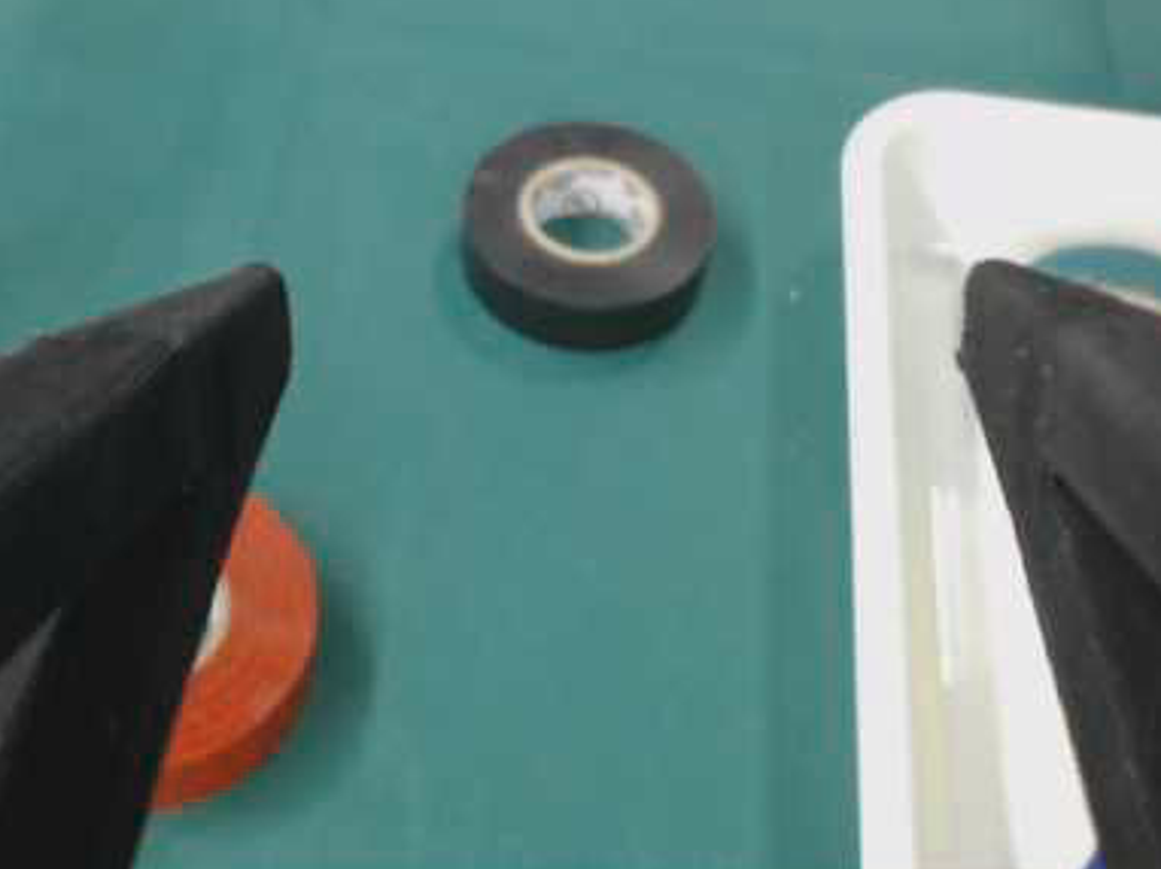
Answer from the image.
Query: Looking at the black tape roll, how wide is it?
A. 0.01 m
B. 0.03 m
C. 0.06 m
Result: C
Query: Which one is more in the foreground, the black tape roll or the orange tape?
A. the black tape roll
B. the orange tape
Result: B
